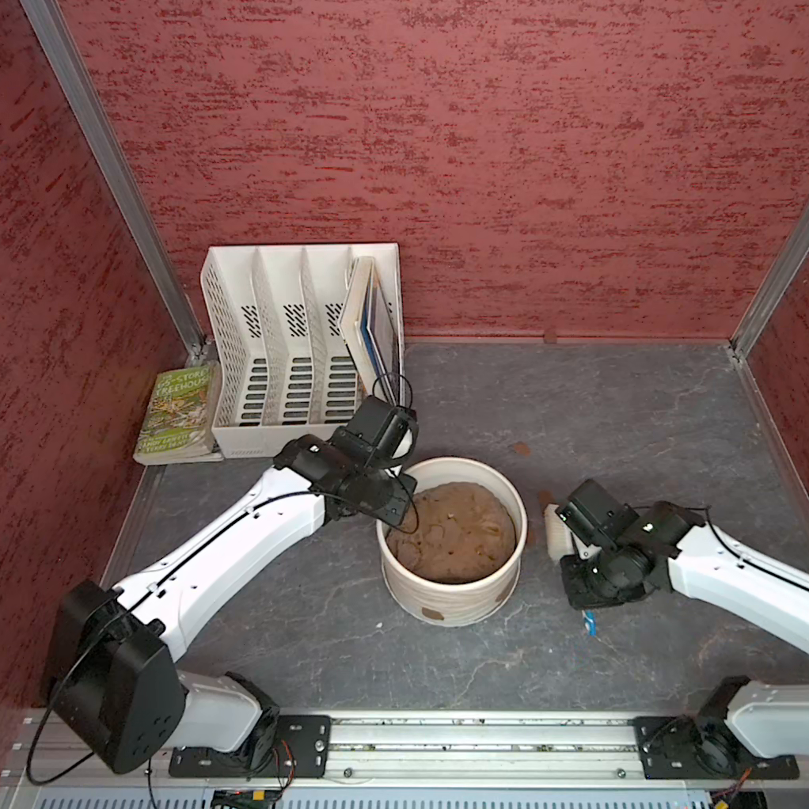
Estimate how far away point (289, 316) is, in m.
1.124
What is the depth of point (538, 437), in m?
1.081
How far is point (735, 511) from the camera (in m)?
0.989
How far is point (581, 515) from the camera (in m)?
0.676
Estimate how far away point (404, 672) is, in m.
0.817
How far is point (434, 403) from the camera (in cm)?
113.4
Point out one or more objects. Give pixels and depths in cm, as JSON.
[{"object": "white ceramic pot with mud", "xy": [452, 558], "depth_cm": 80.8}, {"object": "white plastic file organizer", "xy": [281, 368], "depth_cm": 117.6}, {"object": "green paperback book", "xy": [179, 426], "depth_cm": 104.4}, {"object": "aluminium base rail", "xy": [575, 757], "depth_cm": 75.3}, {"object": "book in organizer", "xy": [369, 328], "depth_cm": 91.0}]
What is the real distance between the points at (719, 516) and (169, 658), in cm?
88.1
